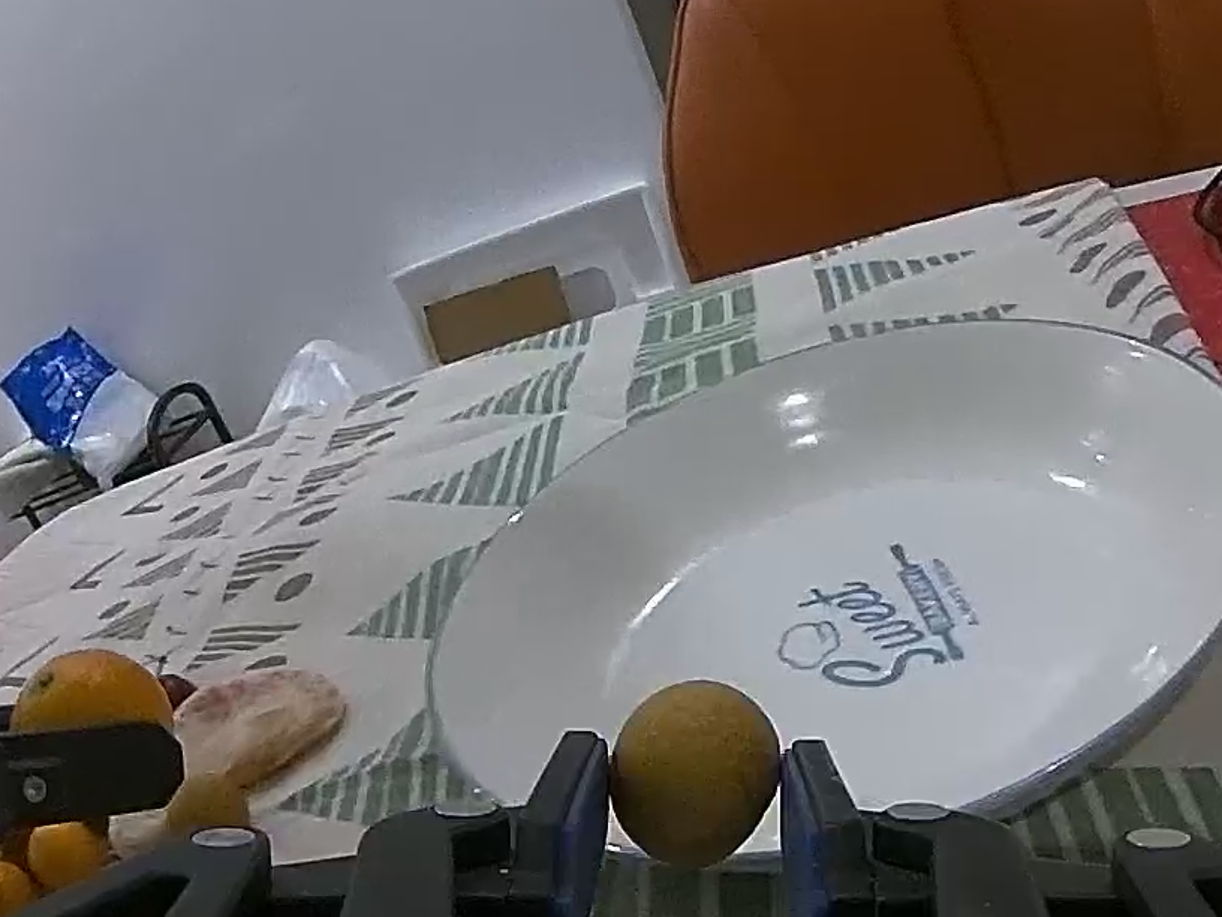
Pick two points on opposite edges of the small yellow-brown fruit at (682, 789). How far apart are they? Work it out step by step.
Real size ≈ 2.4 cm
Edges: (648, 854), (736, 689)
Size in pixels = √((736 − 648)² + (854 − 689)²) = 187 px
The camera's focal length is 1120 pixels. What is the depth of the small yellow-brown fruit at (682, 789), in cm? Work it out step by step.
Distance = focal length × real size / size in pixels = 1120 × 2.4 / 187 = 14.4 cm
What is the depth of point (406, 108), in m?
1.70
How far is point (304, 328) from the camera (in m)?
1.90
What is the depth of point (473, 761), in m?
0.23
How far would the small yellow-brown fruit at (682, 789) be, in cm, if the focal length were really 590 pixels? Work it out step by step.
Distance = focal length × real size / size in pixels = 590 × 2.4 / 187 = 7.6 cm
